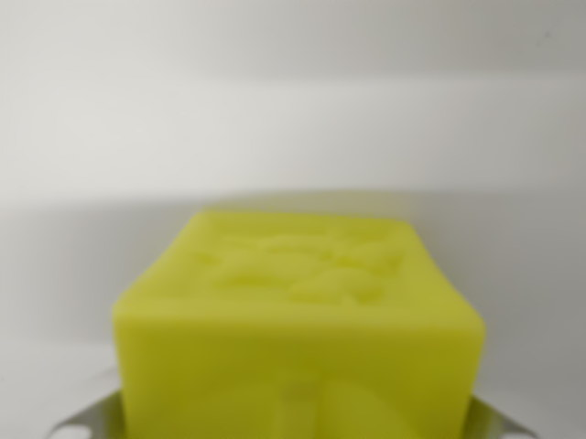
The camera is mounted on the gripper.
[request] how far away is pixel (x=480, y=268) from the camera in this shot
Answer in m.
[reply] I'd estimate 0.121 m.
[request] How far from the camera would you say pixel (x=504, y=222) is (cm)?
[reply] About 11.7 cm from the camera.
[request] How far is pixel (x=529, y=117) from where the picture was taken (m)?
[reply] Approximately 0.110 m.
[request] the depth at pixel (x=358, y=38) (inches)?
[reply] Approximately 4.2 in.
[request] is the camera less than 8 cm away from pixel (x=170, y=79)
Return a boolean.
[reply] false
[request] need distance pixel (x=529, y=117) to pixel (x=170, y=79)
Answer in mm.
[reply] Straight line: 85 mm.
